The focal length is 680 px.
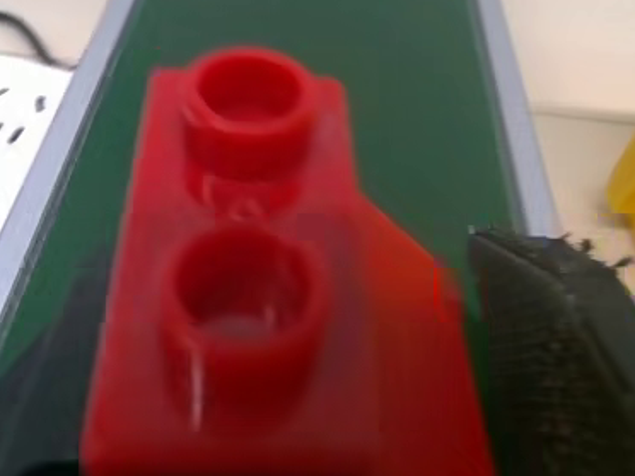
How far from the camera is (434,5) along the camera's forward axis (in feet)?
0.538

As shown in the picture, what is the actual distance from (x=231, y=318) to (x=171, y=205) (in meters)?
0.013

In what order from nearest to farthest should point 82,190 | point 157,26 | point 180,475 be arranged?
point 180,475 < point 82,190 < point 157,26

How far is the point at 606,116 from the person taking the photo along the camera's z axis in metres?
0.254

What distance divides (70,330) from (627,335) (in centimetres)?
5.9

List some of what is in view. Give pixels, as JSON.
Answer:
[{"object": "small bright red plastic block", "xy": [272, 325]}]

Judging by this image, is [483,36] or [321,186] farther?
[483,36]

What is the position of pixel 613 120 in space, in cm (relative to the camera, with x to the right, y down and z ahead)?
(10.9, -4.4, 25.3)

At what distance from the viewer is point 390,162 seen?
0.127m

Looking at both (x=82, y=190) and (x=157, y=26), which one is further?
(x=157, y=26)

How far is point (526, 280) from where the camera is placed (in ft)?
0.276

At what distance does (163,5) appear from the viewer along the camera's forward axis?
15.1 centimetres

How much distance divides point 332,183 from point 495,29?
0.110 metres

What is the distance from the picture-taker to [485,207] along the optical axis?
0.122 meters

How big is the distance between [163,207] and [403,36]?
104 millimetres

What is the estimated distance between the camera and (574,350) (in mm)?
72

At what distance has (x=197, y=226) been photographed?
6.5 cm

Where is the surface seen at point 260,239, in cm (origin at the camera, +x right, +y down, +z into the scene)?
(-0.5, 0.0, 6.1)
